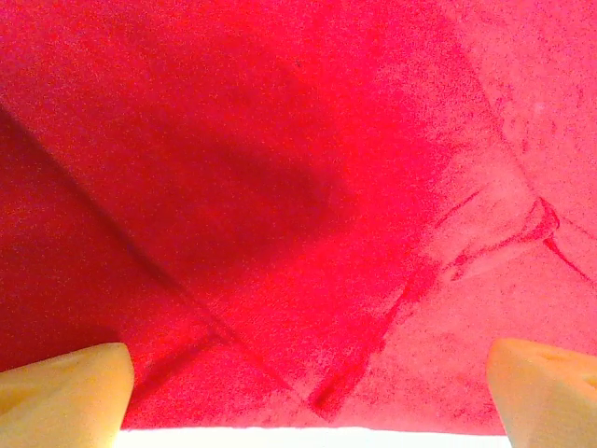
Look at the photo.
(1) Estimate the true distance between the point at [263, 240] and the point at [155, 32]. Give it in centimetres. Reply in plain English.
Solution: My estimate is 7 cm.
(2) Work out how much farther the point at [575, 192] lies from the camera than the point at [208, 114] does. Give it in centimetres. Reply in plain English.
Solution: It's 11 cm farther away.
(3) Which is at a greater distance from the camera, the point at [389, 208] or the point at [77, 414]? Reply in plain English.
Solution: The point at [389, 208] is deeper.
